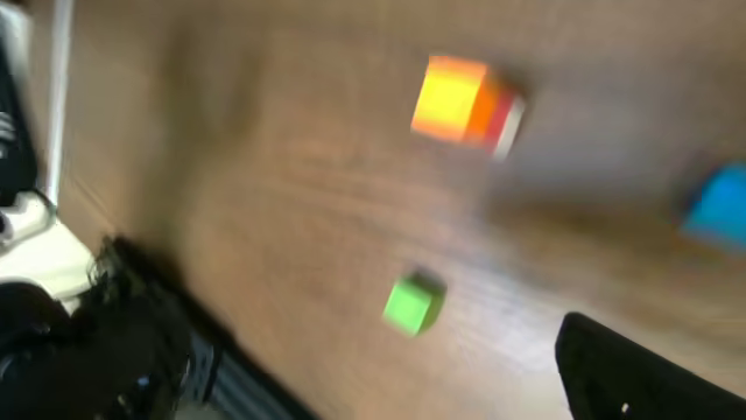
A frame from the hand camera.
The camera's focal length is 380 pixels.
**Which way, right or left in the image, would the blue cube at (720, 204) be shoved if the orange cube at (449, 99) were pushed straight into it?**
Right.

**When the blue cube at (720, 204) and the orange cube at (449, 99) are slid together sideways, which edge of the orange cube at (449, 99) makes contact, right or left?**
Right.

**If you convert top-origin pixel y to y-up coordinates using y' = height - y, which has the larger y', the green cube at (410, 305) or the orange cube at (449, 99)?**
The orange cube.

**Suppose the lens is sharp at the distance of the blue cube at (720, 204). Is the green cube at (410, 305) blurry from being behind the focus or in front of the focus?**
Behind the focus.

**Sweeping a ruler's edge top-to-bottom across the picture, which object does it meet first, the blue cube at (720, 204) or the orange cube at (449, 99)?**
The orange cube.

